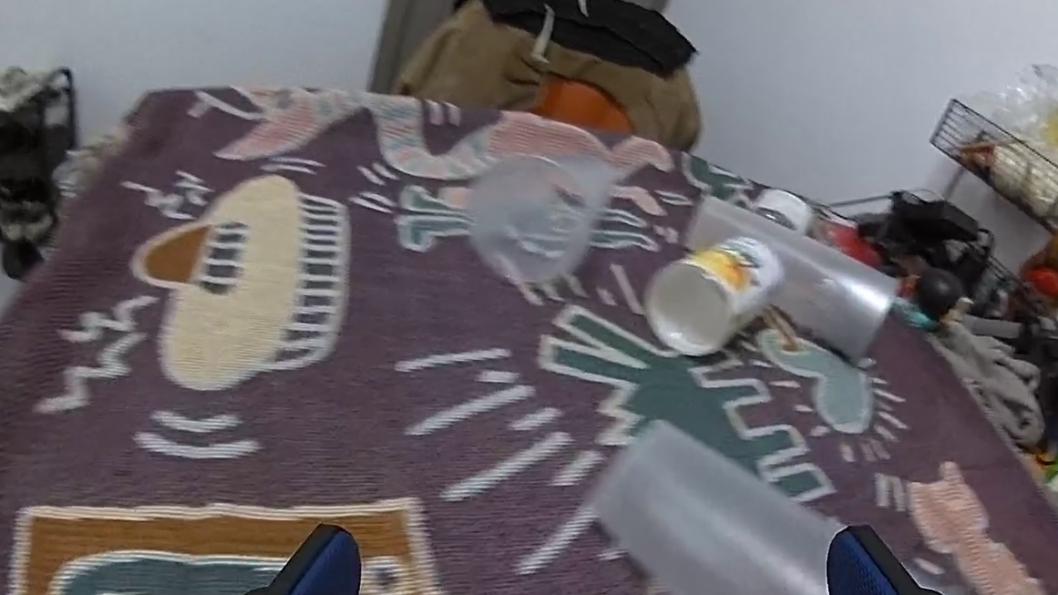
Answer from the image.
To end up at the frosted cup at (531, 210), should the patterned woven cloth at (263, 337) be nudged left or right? right
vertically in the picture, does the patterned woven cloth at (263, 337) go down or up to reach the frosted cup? up
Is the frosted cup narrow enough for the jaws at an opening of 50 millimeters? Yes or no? no
